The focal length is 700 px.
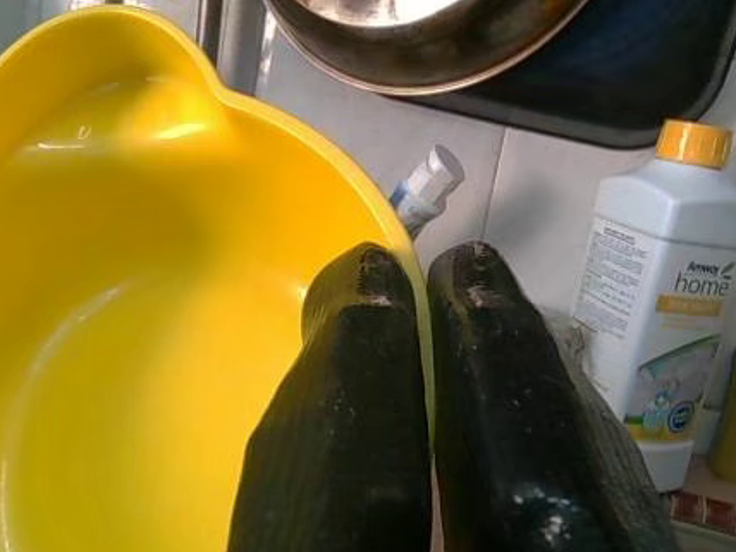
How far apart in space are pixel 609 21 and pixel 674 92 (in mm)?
61

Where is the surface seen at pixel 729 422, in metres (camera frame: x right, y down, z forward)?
(0.241, 0.097, 0.470)

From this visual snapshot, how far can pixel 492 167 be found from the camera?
502mm

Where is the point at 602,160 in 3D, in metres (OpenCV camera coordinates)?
(0.164, -0.081, 0.485)

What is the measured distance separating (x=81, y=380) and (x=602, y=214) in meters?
0.356

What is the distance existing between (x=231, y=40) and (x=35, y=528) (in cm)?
44.1

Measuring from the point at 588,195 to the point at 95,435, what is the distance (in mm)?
412

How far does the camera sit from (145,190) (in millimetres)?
153

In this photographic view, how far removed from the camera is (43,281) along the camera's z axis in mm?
157

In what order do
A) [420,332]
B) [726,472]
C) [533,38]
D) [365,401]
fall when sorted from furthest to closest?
[726,472] > [533,38] > [420,332] > [365,401]

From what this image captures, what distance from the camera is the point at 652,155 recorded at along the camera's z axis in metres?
0.471

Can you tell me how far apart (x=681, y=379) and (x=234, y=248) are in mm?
348

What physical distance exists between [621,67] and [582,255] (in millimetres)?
136

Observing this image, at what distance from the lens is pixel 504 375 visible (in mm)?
68

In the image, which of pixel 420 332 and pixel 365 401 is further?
pixel 420 332

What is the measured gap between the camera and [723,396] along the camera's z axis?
1.596 ft

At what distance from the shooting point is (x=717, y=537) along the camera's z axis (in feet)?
1.399

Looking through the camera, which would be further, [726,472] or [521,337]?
[726,472]

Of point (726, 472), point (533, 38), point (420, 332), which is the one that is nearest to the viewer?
point (420, 332)

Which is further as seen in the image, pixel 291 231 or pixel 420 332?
pixel 291 231

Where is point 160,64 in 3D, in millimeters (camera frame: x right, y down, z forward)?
(-45, -46, 145)

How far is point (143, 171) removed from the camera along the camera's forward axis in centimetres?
15.1

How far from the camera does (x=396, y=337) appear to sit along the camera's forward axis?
7.4 centimetres
